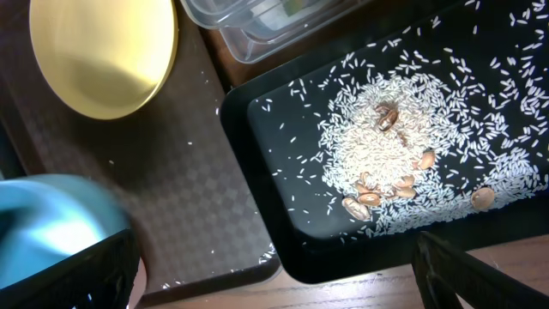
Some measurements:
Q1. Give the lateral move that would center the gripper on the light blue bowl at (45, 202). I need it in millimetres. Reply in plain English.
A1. Looks like 191 millimeters left.

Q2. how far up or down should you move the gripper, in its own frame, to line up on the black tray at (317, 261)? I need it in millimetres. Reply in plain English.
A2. The black tray at (317, 261) is 140 millimeters down.

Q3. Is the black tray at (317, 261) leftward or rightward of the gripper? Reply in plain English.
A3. Easy: right.

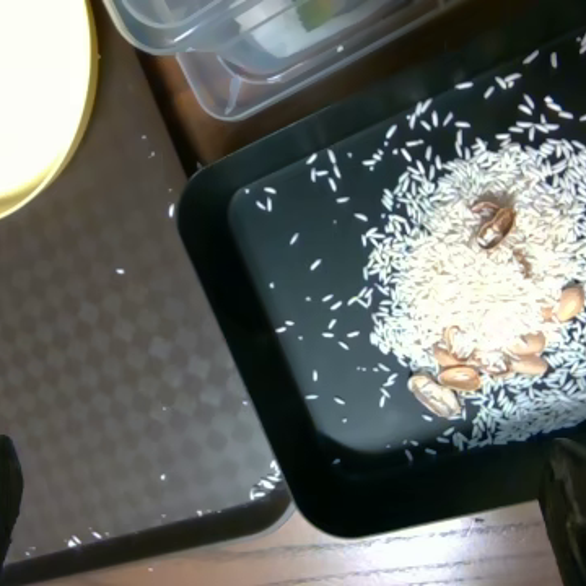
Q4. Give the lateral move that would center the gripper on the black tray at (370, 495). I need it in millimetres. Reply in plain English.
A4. Looks like 49 millimeters right.

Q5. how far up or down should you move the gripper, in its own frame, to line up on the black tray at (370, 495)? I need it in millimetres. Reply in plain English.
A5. The black tray at (370, 495) is 139 millimeters down.

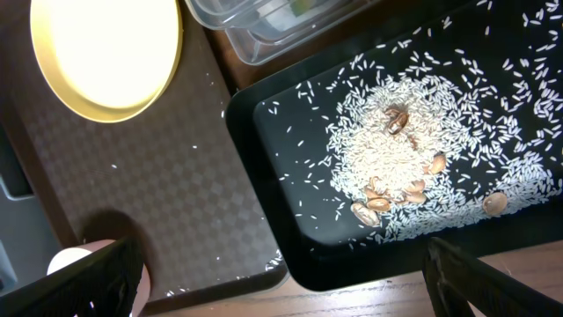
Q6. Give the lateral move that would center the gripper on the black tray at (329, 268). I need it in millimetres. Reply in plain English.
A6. Looks like 48 millimeters right.

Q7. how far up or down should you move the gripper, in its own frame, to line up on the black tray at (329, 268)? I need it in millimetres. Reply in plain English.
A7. The black tray at (329, 268) is 139 millimeters down.

